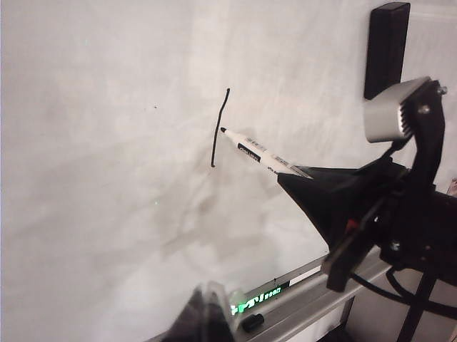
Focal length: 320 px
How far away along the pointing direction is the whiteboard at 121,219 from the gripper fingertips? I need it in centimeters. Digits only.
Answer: 18.3
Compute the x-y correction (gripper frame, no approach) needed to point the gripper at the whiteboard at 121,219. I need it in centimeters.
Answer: 10.0 to the left, 11.0 down
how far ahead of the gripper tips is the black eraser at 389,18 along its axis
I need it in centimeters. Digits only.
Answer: 37.1
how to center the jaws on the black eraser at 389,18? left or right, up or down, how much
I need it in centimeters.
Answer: 19.3 to the right, 5.2 up
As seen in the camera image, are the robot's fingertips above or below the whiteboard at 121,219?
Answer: below
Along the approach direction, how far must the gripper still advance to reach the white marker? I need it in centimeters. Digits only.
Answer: 23.2
